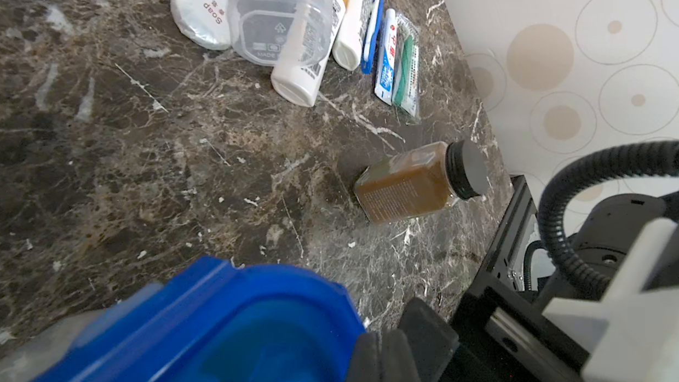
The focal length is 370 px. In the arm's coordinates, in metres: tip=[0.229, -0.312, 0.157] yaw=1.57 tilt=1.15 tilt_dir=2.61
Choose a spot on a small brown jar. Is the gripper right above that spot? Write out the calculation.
Small brown jar: at (416, 183)
Going straight down, the gripper lands at: (377, 352)
Error right in the image ≈ 0.147 m
Error up in the image ≈ 0.101 m
Image right, in the arm's axes = (cos(yaw), sin(yaw)) = (cos(1.57), sin(1.57)) = (0.001, 1.000)
Image up, in the arm's axes = (-sin(yaw), cos(yaw)) = (-1.000, 0.001)
Move = error right × image right + error up × image up = 0.147 × (0.001, 1.000) + 0.101 × (-1.000, 0.001) = (-0.101, 0.147) m
New position = tip + move = (0.229, -0.312) + (-0.101, 0.147) = (0.128, -0.165) m
Distance to move = √((-0.101)² + 0.147²) = 0.178 m
Lined up (within 0.02 m)? 0.178 ≥ 0.02, so no
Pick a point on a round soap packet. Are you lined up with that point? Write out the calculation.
Round soap packet: at (200, 12)
Going straight down, the gripper lands at: (377, 352)
Error right in the image ≈ -0.018 m
Error up in the image ≈ 0.181 m
Image right, in the arm's axes = (cos(yaw), sin(yaw)) = (cos(1.57), sin(1.57)) = (0.001, 1.000)
Image up, in the arm's axes = (-sin(yaw), cos(yaw)) = (-1.000, 0.001)
Move = error right × image right + error up × image up = -0.018 × (0.001, 1.000) + 0.181 × (-1.000, 0.001) = (-0.181, -0.018) m
New position = tip + move = (0.229, -0.312) + (-0.181, -0.018) = (0.048, -0.330) m
Distance to move = √((-0.181)² + (-0.018)²) = 0.182 m
Lined up (within 0.02 m)? 0.182 ≥ 0.02, so no
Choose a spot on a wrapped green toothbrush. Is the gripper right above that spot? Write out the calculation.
Wrapped green toothbrush: at (407, 67)
Going straight down, the gripper lands at: (377, 352)
Error right in the image ≈ 0.204 m
Error up in the image ≈ 0.258 m
Image right, in the arm's axes = (cos(yaw), sin(yaw)) = (cos(1.57), sin(1.57)) = (0.001, 1.000)
Image up, in the arm's axes = (-sin(yaw), cos(yaw)) = (-1.000, 0.001)
Move = error right × image right + error up × image up = 0.204 × (0.001, 1.000) + 0.258 × (-1.000, 0.001) = (-0.258, 0.204) m
New position = tip + move = (0.229, -0.312) + (-0.258, 0.204) = (-0.029, -0.108) m
Distance to move = √((-0.258)² + 0.204²) = 0.329 m
Lined up (within 0.02 m)? 0.329 ≥ 0.02, so no
